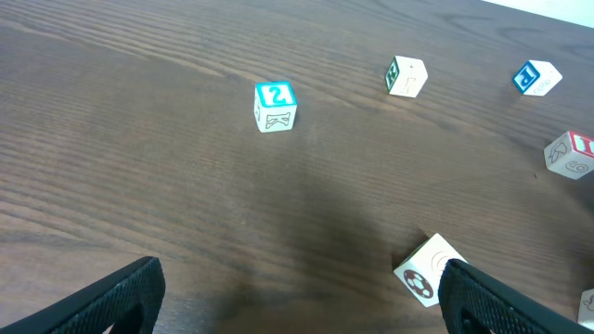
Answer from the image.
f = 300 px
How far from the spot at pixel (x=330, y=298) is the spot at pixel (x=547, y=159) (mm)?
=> Approximately 270 millimetres
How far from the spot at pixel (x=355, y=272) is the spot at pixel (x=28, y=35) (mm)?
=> Approximately 365 millimetres
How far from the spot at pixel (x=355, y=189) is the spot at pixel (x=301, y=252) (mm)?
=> Approximately 71 millimetres
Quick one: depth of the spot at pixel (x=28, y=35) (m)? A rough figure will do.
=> Approximately 0.28 metres
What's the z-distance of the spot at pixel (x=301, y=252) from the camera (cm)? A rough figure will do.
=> Approximately 21 centimetres
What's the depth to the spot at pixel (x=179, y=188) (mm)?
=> Approximately 220 millimetres
